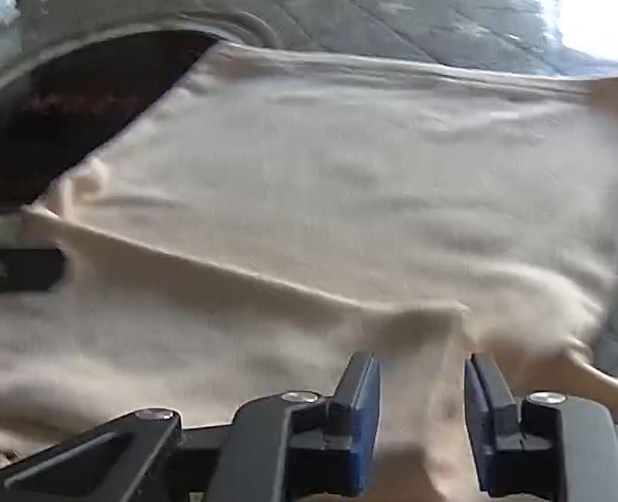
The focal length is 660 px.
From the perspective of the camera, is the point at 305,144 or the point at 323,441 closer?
the point at 323,441

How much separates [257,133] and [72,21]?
1.138 ft

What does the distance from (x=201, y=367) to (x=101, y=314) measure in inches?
2.31

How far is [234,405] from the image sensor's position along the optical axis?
0.22 m

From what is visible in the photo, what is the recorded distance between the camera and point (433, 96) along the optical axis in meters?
0.35

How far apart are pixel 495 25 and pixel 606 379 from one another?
0.32m

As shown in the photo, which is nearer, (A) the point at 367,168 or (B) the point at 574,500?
(B) the point at 574,500

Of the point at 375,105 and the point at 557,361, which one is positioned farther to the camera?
the point at 375,105

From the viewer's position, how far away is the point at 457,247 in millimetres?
261

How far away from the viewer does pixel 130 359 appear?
0.802 ft

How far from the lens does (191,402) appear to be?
0.22 metres

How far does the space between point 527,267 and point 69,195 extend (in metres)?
0.23

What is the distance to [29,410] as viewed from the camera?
0.23m

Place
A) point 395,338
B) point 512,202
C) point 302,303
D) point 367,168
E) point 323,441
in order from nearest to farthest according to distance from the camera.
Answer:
point 323,441, point 395,338, point 302,303, point 512,202, point 367,168

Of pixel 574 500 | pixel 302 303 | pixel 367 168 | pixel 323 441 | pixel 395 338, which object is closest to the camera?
pixel 574 500

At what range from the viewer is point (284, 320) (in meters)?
0.24

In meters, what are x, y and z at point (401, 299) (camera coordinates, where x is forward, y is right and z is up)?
(0.246, 0.034, -0.018)

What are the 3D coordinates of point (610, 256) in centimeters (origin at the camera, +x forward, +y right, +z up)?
(23.5, 11.5, -0.3)

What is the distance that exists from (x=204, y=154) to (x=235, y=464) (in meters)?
0.29

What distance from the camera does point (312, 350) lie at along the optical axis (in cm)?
22.9

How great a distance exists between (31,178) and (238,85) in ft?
0.47

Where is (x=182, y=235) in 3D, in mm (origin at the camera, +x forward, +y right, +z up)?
(300, -58, 7)

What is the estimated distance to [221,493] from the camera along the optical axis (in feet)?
0.23
